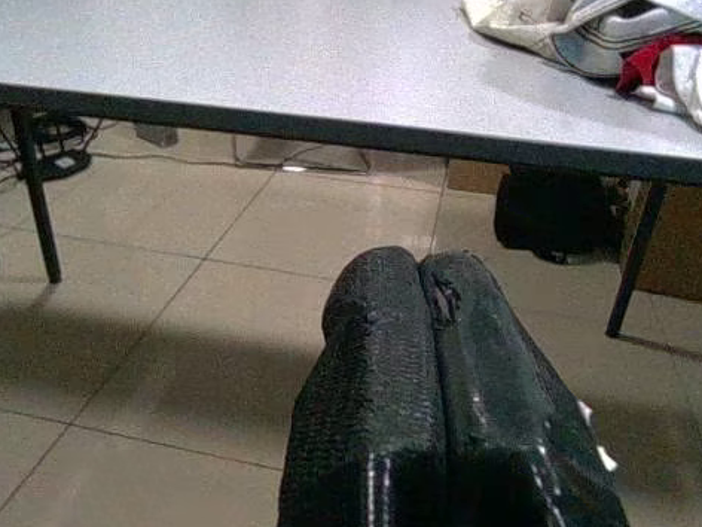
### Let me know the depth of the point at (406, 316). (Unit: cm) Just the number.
7.2

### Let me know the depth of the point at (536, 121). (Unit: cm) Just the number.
43.3

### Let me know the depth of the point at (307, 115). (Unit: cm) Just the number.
43.0

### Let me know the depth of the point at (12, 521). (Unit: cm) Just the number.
92.0

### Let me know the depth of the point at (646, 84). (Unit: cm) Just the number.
45.8

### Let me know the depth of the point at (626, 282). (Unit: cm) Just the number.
122.8

